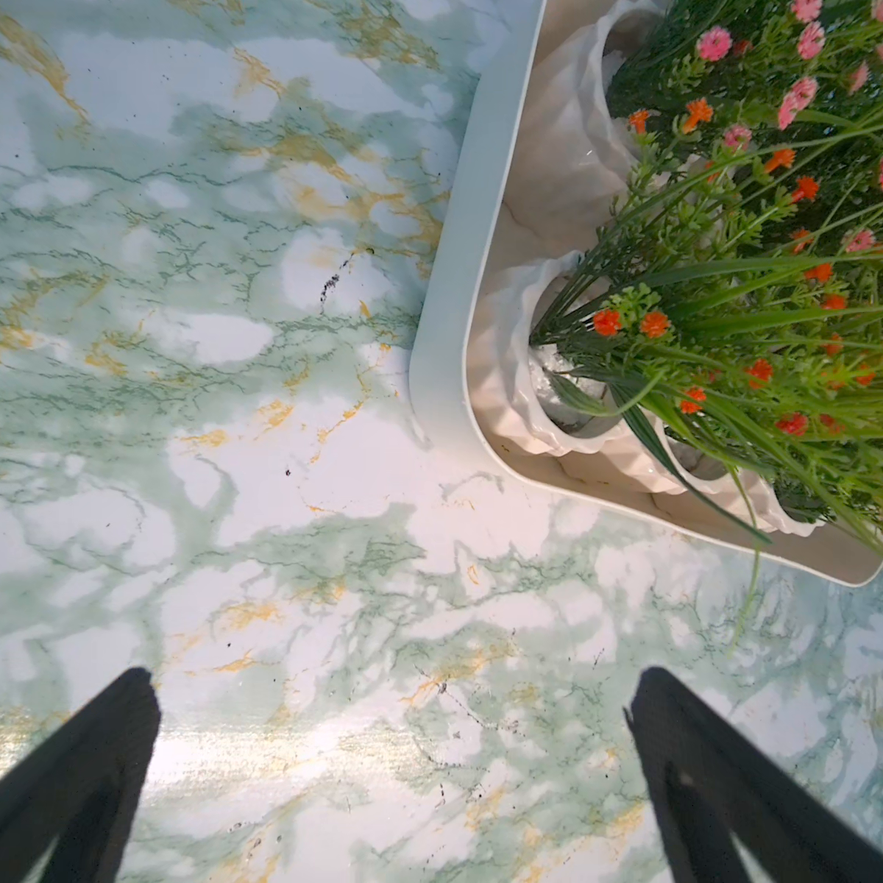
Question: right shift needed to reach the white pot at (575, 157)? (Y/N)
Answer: Y.

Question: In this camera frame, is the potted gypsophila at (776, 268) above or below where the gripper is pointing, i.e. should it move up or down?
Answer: Up.

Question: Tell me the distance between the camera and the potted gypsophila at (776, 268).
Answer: Around 164 millimetres.

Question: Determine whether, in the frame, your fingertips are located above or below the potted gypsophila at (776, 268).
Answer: Below.

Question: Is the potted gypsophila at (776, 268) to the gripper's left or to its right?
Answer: Right.

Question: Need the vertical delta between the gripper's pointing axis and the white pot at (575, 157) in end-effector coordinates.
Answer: Up 84 millimetres.

